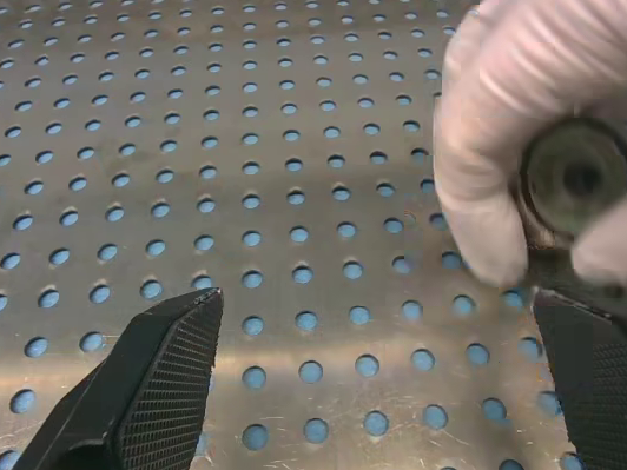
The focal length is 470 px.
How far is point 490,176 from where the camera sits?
12.9 cm

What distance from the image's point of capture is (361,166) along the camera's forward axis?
190 millimetres

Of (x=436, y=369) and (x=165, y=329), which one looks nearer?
(x=165, y=329)

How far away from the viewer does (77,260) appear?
0.168 metres

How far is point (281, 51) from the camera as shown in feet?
0.780

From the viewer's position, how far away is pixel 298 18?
0.835ft

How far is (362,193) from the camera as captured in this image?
0.598 feet

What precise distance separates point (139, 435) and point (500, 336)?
0.119 m

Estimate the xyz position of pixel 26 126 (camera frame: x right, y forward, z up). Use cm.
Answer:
(-12.9, 21.2, 4.9)

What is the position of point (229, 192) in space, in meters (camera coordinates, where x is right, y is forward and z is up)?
(-0.033, 0.185, 0.017)

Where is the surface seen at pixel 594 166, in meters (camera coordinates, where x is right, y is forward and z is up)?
(0.081, 0.131, 0.020)

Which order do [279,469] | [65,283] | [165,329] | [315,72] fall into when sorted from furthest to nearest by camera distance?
[315,72], [65,283], [279,469], [165,329]

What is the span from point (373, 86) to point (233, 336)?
13.5 centimetres

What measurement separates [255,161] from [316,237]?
0.150 ft

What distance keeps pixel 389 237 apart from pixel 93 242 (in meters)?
0.109

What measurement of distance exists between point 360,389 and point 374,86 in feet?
0.466

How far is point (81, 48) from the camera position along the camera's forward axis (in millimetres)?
246

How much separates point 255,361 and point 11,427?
0.238ft

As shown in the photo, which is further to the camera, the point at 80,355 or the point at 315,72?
the point at 315,72

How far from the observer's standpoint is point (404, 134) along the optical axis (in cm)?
20.0

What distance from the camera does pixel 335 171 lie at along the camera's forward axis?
0.189 m

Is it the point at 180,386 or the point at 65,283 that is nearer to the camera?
the point at 180,386

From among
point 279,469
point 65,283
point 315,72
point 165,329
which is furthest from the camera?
point 315,72
